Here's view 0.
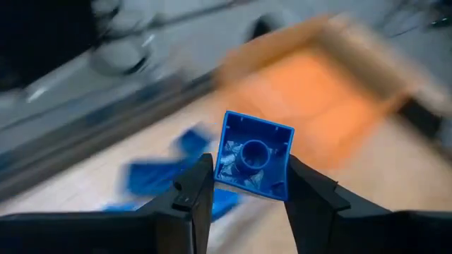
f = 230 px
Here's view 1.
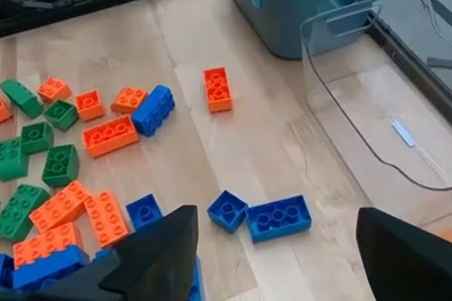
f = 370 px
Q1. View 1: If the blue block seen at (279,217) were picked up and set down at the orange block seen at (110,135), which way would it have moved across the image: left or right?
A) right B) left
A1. B)

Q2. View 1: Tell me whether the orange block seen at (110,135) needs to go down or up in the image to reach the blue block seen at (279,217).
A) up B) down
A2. B)

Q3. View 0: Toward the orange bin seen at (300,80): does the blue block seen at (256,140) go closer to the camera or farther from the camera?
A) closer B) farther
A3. B)

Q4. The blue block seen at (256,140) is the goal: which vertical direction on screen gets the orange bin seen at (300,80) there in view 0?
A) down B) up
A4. A)

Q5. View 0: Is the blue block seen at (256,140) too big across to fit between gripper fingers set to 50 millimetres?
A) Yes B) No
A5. B)

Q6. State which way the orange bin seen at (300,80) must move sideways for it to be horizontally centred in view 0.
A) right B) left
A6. B)

